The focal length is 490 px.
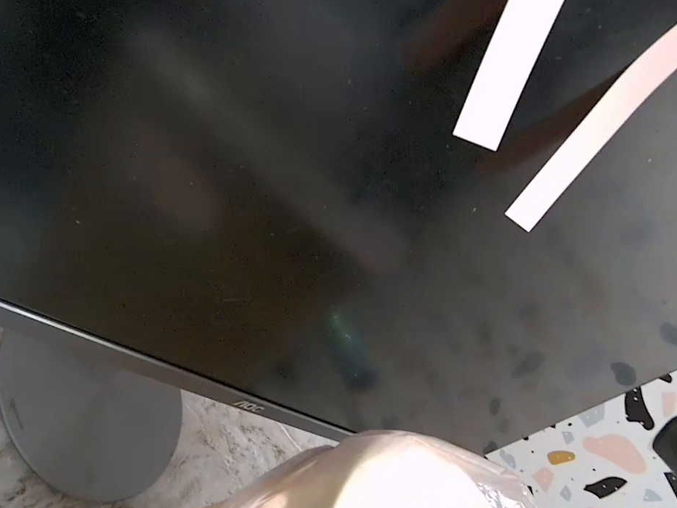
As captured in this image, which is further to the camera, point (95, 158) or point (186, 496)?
point (186, 496)

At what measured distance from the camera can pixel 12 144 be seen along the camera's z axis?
145 mm

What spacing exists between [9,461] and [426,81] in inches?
14.48

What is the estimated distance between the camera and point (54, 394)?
1.180 feet

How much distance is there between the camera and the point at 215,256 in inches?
8.24

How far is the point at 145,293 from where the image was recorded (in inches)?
8.23

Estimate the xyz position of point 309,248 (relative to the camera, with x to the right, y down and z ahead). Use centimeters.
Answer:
(-1.5, -0.1, 22.7)

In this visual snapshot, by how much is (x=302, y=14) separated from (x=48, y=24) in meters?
0.07

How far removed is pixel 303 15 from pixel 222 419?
467 mm

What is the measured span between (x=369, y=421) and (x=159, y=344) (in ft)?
0.64

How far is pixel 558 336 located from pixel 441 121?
0.21m

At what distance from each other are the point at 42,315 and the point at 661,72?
26.0 cm

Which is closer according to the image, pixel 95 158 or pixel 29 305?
pixel 95 158

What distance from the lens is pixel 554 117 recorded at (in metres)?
0.22

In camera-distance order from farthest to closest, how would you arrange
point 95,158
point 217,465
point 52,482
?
point 217,465, point 52,482, point 95,158

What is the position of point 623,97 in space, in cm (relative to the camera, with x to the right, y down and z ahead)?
(10.2, -5.3, 22.8)

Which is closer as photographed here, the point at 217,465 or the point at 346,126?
the point at 346,126

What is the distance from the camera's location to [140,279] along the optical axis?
0.20 meters

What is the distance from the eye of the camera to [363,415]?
14.33 inches

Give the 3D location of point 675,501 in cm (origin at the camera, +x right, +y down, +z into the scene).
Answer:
(41.8, 30.3, 71.2)

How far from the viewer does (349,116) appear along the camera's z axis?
0.19 m

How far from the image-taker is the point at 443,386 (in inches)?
14.42

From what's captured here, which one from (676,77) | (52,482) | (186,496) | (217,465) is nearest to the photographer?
(676,77)
